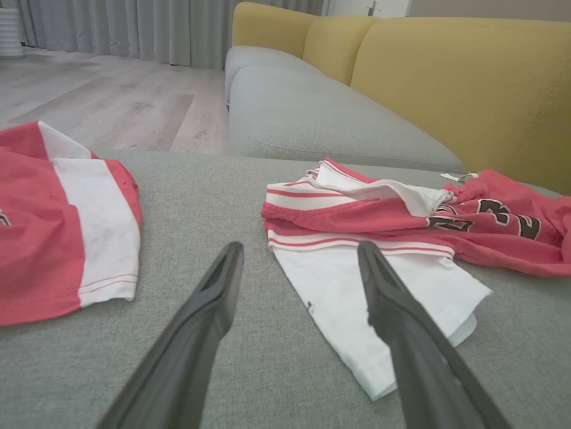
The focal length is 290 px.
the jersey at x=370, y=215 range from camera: 10in.
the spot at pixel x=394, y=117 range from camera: 35in.
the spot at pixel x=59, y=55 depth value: 107in.
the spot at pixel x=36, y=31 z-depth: 112in.
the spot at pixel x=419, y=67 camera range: 39in.
